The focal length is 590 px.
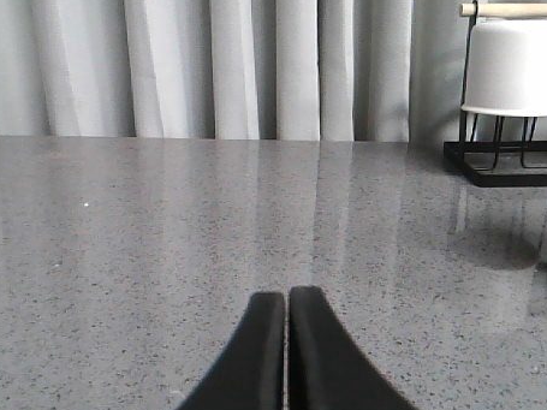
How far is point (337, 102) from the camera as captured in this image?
0.766 m

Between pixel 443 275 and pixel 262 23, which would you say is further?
pixel 262 23

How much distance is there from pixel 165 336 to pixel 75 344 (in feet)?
0.166

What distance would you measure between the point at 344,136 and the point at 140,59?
281 millimetres

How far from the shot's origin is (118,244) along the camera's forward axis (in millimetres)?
475

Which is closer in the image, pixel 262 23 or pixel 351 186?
pixel 351 186

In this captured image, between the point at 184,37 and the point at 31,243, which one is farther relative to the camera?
the point at 184,37

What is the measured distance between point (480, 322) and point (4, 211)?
1.384ft

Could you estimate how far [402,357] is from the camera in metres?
0.328

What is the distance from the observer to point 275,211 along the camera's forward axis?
1.769 ft

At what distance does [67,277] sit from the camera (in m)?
0.428

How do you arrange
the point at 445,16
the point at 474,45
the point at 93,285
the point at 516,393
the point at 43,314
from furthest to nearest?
the point at 445,16
the point at 474,45
the point at 93,285
the point at 43,314
the point at 516,393

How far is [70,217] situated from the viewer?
1.753 ft

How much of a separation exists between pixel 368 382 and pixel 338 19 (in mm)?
691

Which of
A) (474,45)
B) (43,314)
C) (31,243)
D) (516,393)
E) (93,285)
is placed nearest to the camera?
(516,393)

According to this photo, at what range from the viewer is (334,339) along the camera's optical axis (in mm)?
93

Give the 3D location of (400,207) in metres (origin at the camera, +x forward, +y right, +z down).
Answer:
(0.545, 0.119, 0.002)

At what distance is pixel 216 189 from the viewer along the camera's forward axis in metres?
0.596

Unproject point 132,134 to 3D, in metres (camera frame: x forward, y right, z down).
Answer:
(0.812, -0.191, -0.097)

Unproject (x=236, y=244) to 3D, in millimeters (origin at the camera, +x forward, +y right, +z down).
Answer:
(471, -29, 31)

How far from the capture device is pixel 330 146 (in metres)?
0.749

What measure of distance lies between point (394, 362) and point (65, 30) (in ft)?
2.018

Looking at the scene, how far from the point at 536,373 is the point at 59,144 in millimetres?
627
